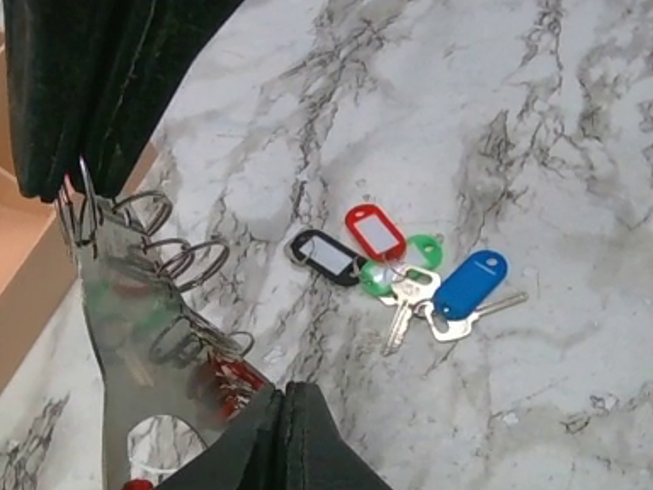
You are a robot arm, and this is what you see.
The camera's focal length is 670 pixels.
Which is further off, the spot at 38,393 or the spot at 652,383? The spot at 38,393.
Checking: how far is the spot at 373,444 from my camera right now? 310 mm.
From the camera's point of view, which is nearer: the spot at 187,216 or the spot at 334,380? The spot at 334,380.
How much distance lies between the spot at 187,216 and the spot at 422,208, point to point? 143 mm.
